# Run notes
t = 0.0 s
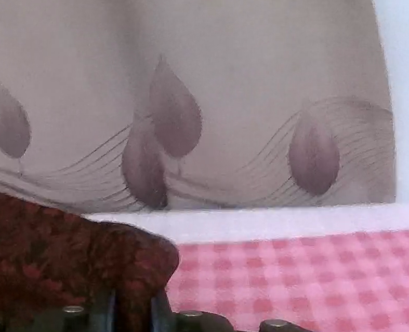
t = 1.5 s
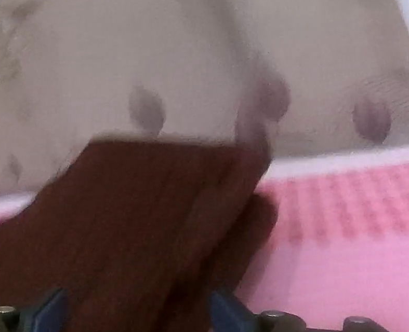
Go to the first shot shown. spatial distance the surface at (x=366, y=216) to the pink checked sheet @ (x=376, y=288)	11.5 centimeters
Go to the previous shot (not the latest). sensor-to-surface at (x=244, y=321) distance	23.7 centimeters
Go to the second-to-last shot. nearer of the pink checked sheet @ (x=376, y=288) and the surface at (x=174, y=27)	the pink checked sheet @ (x=376, y=288)
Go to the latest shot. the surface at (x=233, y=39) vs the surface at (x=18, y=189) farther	the surface at (x=18, y=189)
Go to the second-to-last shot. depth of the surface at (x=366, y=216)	35.9 centimeters
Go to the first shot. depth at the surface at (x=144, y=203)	40.0 centimeters
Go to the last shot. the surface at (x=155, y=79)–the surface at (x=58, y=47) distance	16.5 centimeters
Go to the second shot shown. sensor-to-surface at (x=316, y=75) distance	48.2 centimeters
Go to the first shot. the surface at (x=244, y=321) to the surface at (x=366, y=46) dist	27.0 centimeters
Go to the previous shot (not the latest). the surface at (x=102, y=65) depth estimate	35.6 centimeters
